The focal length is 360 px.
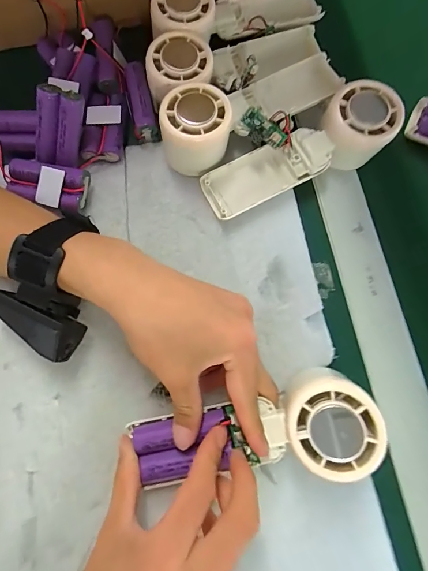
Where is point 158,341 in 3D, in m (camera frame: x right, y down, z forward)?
(-0.035, 0.032, 0.221)

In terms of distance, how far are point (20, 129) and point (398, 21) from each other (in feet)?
1.534

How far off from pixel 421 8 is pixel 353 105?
27.2cm

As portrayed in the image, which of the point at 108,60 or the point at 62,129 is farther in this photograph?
the point at 108,60

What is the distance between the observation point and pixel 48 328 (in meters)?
0.239

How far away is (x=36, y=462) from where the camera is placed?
0.862 ft

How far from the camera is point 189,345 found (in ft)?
0.728

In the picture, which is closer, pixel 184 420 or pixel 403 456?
pixel 184 420

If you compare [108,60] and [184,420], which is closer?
[184,420]

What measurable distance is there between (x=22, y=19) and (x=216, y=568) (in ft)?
1.397

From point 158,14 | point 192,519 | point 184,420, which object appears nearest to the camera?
point 192,519

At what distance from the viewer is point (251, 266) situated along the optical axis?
11.84 inches

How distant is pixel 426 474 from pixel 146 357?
0.226 metres

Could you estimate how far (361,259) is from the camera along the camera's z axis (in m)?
0.318

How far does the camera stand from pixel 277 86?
305mm

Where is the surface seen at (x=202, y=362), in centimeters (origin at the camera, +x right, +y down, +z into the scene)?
(-0.9, 4.5, 22.8)

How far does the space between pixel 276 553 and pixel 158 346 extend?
0.565 feet

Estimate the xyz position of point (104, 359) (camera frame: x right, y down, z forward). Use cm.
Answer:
(-8.6, 5.6, 28.3)

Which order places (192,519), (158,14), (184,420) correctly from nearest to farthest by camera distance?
(192,519)
(184,420)
(158,14)

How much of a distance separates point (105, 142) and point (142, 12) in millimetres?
148

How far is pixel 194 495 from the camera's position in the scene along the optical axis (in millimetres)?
217

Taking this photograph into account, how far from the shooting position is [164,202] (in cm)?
30.2

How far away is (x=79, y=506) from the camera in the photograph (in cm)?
26.5
